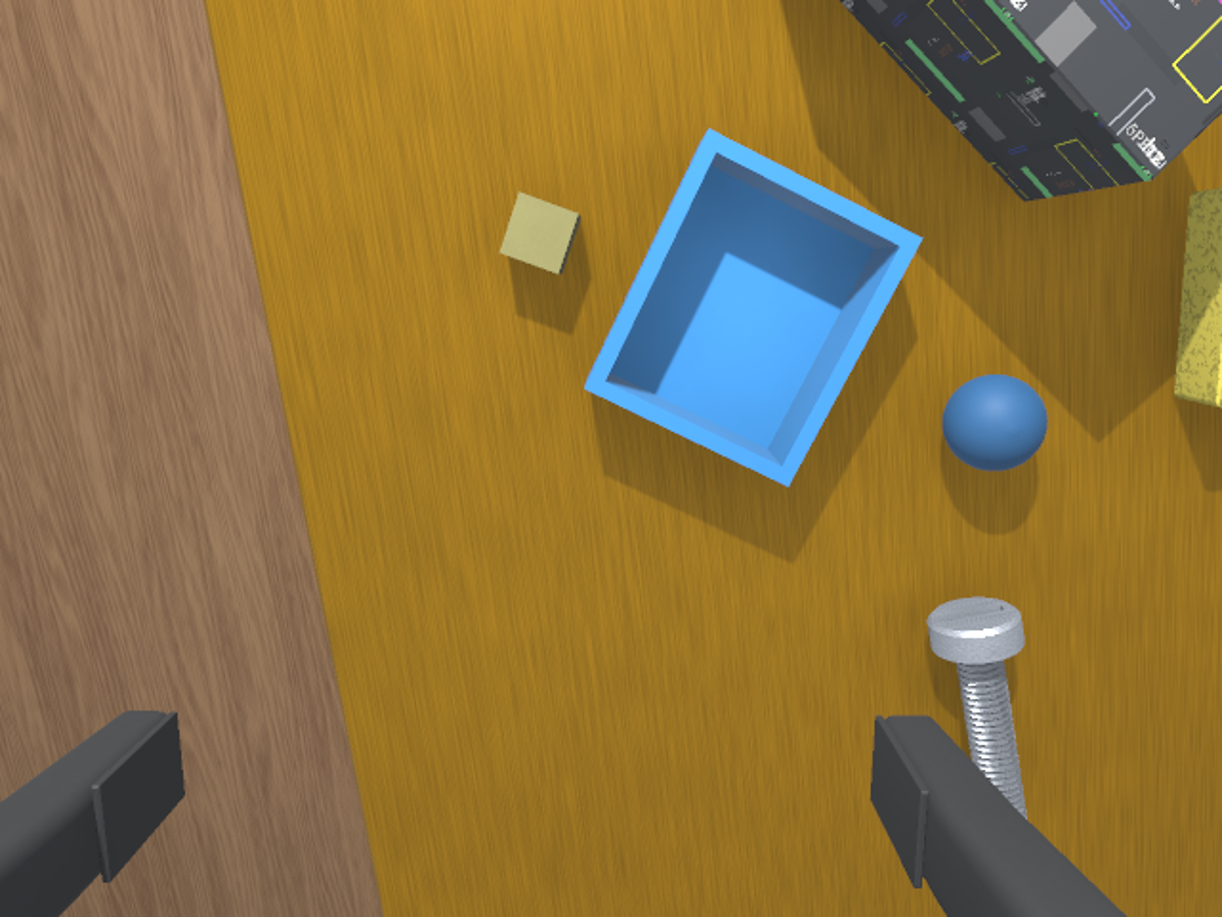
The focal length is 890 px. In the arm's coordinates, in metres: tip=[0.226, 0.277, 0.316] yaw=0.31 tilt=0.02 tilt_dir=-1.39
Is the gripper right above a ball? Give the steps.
Ball: at (995, 423)
Going straight down, the gripper lands at: (593, 409)
Gap right in the image ≈ 0.159 m
Gap up in the image ≈ 0.001 m
Image right, in the arm's axes = (cos(yaw), sin(yaw)) = (cos(0.31), sin(0.31)) = (0.952, 0.305)
Image up, in the arm's axes = (-sin(yaw), cos(yaw)) = (-0.305, 0.952)
Move = gap right * image right + gap up * image up = 0.159 * (0.952, 0.305) + 0.001 * (-0.305, 0.952) = (0.151, 0.049) m
Target = tip + move = (0.226, 0.277) + (0.151, 0.049) = (0.377, 0.326) m
Length of the move = sqrt(0.151^2 + 0.049^2) = 0.159 m
Lined up (within 0.02 m)? 0.159 >= 0.02, so no
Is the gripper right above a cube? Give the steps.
Cube: at (541, 234)
Going straight down, the gripper lands at: (593, 409)
Gap right in the image ≈ -0.019 m
Gap up in the image ≈ 0.073 m
Image right, in the arm's axes = (cos(yaw), sin(yaw)) = (cos(0.31), sin(0.31)) = (0.952, 0.305)
Image up, in the arm's axes = (-sin(yaw), cos(yaw)) = (-0.305, 0.952)
Move = gap right * image right + gap up * image up = -0.019 * (0.952, 0.305) + 0.073 * (-0.305, 0.952) = (-0.040, 0.064) m
Target = tip + move = (0.226, 0.277) + (-0.040, 0.064) = (0.186, 0.341) m
Length of the move = sqrt((-0.040)^2 + 0.064^2) = 0.075 m
Lined up (within 0.02 m)? 0.075 >= 0.02, so no
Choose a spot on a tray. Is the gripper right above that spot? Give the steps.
Tray: at (751, 308)
Going straight down, the gripper lands at: (593, 409)
Gap right in the image ≈ 0.067 m
Gap up in the image ≈ 0.043 m
Image right, in the arm's axes = (cos(yaw), sin(yaw)) = (cos(0.31), sin(0.31)) = (0.952, 0.305)
Image up, in the arm's axes = (-sin(yaw), cos(yaw)) = (-0.305, 0.952)
Move = gap right * image right + gap up * image up = 0.067 * (0.952, 0.305) + 0.043 * (-0.305, 0.952) = (0.051, 0.061) m
Target = tip + move = (0.226, 0.277) + (0.051, 0.061) = (0.277, 0.338) m
Length of the move = sqrt(0.051^2 + 0.061^2) = 0.080 m
Lined up (within 0.02 m)? 0.080 >= 0.02, so no
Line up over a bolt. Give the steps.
Bolt: at (982, 679)
Going straight down, the gripper lands at: (593, 409)
Gap right in the image ≈ 0.167 m
Gap up in the image ≈ -0.112 m
Image right, in the arm's axes = (cos(yaw), sin(yaw)) = (cos(0.31), sin(0.31)) = (0.952, 0.305)
Image up, in the arm's axes = (-sin(yaw), cos(yaw)) = (-0.305, 0.952)
Move = gap right * image right + gap up * image up = 0.167 * (0.952, 0.305) + (-0.112) * (-0.305, 0.952) = (0.193, -0.056) m
Target = tip + move = (0.226, 0.277) + (0.193, -0.056) = (0.419, 0.221) m
Length of the move = sqrt(0.193^2 + (-0.056)^2) = 0.201 m
Lined up before the move (within 0.02 m)? 0.201 >= 0.02, so no
